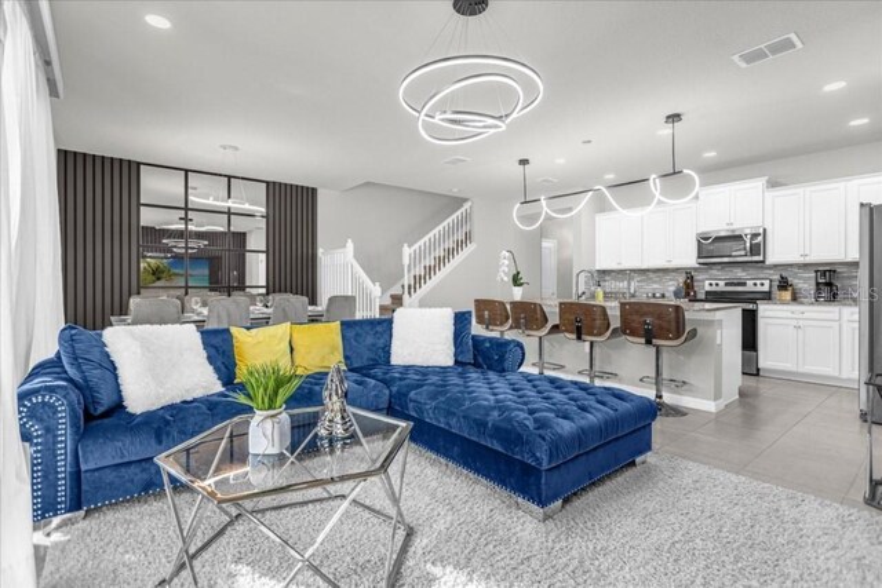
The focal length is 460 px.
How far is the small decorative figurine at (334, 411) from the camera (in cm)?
212.5
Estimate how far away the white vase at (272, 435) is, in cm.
184.1
